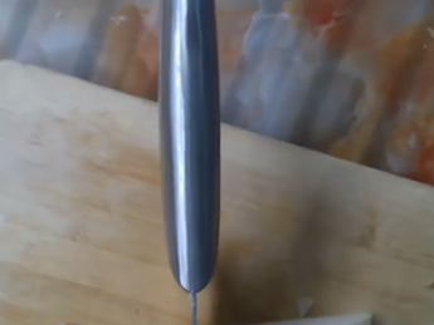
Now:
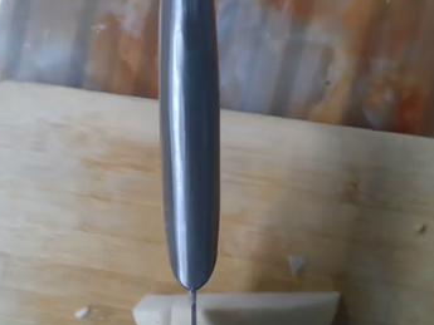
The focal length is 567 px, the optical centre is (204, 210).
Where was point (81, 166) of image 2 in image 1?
[80, 168]
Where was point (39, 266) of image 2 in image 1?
[16, 273]
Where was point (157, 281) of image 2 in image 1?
[148, 305]
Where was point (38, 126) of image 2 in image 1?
[37, 117]
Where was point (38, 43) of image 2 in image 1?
[46, 25]
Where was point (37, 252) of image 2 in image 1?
[15, 257]
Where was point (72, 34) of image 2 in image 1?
[87, 22]
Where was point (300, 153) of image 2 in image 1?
[320, 189]
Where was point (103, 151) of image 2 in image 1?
[109, 155]
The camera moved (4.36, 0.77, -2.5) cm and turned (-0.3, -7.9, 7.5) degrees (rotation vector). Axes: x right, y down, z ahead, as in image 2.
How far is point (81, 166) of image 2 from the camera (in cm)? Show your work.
Match in image 1: (80, 168)
Lens distortion: small
Without the rotation = (80, 168) rotated by (0.3, 7.9, -7.5) degrees = (155, 177)
Disparity in x = 155 − 81 = 74 px
Pixels from centre = 155 − 204 = -49 px
Depth = (focal length × move right − pixels from centre × move ahead) ÷ disparity = (567 × 4.36 − (-49) × (-2.5)) ÷ 74 = (2472.12 − 122.5) ÷ 74 = 2349.62 ÷ 74 = 31.8 cm
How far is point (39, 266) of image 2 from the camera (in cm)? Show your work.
Match in image 1: (16, 273)
Lens distortion: small
Without the rotation = (16, 273) rotated by (0.3, 7.9, -7.5) degrees = (109, 286)
Disparity in x = 109 − 39 = 70 px
Pixels from centre = 109 − 204 = -95 px
Depth = (focal length × move right − pixels from centre × move ahead) ÷ disparity = (567 × 4.36 − (-95) × (-2.5)) ÷ 70 = (2472.12 − 237.5) ÷ 70 = 2234.62 ÷ 70 = 31.9 cm
